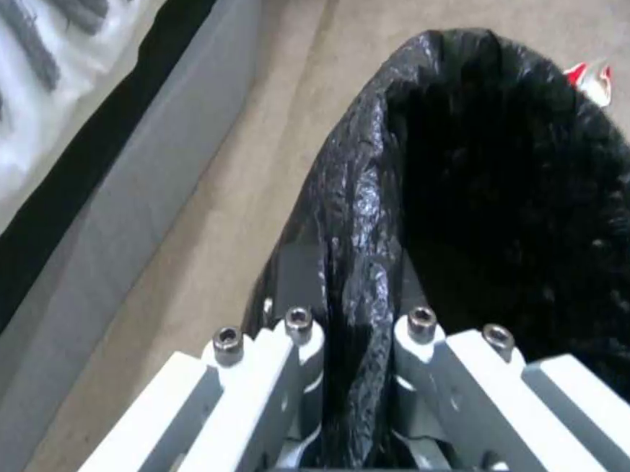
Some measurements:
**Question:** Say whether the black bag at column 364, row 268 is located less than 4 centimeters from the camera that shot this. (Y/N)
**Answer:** N

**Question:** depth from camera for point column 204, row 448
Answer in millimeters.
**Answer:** 61 millimeters

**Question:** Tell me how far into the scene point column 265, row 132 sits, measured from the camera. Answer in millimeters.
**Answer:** 839 millimeters

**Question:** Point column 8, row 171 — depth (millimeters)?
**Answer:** 300 millimeters

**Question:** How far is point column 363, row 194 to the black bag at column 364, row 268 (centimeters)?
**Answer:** 2.0 centimeters

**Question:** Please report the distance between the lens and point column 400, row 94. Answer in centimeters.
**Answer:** 13.4 centimeters

